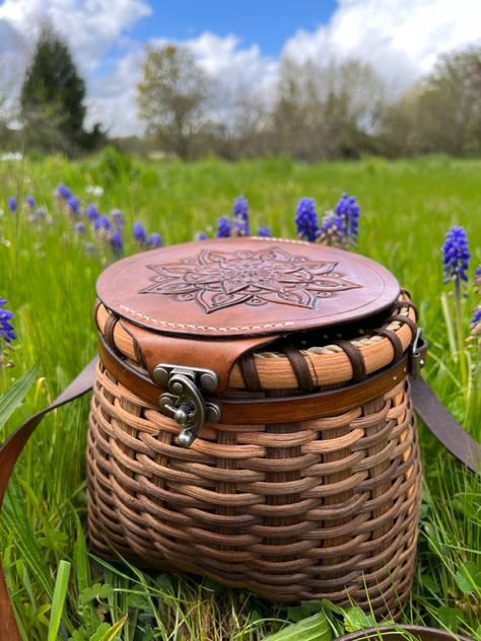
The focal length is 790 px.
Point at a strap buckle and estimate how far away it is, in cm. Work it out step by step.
Location: (417, 354)
Endpoints: (414, 377), (420, 328)
Apparent size = √((420 - 414)² + (377 - 328)²) = 49 px
Actual size ≈ 3.0 cm
Distance = focal length · actual size / apparent size = 790 · 3.0 / 49 = 48.4 cm
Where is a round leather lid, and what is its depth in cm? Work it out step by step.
Location: (246, 288)
Endpoints: (97, 288), (398, 286)
Apparent size = √((398 - 97)² + (288 - 286)²) = 301 px
Actual size ≈ 18.3 cm
Distance = focal length · actual size / apparent size = 790 · 18.3 / 301 = 48.0 cm
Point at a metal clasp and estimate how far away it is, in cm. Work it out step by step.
Location: (187, 399)
Endpoints: (177, 365), (196, 437)
Apparent size = √((196 - 177)² + (437 - 365)²) = 74 px
Actual size ≈ 3.9 cm
Distance = focal length · actual size / apparent size = 790 · 3.9 / 74 = 41.6 cm
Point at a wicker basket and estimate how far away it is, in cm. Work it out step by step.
Location: (268, 437)
Endpoints: (122, 261), (399, 608)
Apparent size = √((399 - 122)² + (608 - 261)²) = 444 px
Actual size ≈ 24.6 cm
Distance = focal length · actual size / apparent size = 790 · 24.6 / 444 = 43.8 cm
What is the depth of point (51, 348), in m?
0.619
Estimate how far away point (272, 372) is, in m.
0.409
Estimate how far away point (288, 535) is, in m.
0.431
